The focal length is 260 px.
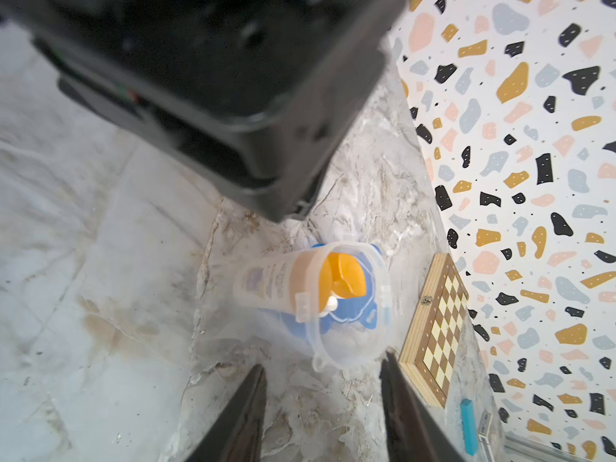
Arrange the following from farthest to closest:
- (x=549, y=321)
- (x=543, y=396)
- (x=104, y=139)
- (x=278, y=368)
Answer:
(x=543, y=396)
(x=549, y=321)
(x=278, y=368)
(x=104, y=139)

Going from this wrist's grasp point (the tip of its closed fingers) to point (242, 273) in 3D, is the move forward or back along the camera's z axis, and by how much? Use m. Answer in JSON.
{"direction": "forward", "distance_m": 0.175}

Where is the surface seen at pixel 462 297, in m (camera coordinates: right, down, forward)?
(0.335, 0.133, 0.537)

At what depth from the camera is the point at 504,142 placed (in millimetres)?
487

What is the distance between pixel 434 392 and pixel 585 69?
21.46 inches

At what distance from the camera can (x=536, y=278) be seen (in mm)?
525

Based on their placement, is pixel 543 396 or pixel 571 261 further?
pixel 543 396

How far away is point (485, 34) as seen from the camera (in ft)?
1.479

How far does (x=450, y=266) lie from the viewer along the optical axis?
51.6 centimetres

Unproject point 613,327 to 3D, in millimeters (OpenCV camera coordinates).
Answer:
(594, 174, 464)

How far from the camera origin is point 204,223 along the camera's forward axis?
25.4 centimetres

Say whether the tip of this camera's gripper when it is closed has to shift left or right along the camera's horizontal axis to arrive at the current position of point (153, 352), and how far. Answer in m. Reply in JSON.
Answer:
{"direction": "left", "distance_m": 0.129}

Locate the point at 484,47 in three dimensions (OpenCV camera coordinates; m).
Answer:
(0.329, -0.317, 0.457)

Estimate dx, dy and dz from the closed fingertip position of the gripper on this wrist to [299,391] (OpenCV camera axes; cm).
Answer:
(-1.5, 11.9, 19.9)

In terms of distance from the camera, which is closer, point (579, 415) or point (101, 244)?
point (101, 244)

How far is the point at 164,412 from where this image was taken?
0.215 meters

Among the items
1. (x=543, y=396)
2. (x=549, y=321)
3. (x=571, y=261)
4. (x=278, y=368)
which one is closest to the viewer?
(x=278, y=368)

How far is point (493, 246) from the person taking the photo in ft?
1.844

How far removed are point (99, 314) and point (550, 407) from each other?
2.959 feet

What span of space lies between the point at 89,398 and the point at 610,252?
74.6 centimetres

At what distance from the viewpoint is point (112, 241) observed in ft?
0.689

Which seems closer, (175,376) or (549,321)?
(175,376)

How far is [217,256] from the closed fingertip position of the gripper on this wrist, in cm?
18.9

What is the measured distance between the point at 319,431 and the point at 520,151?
565mm

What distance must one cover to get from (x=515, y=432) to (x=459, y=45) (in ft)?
2.999

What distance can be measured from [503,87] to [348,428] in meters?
0.593

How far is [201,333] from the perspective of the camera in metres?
0.240
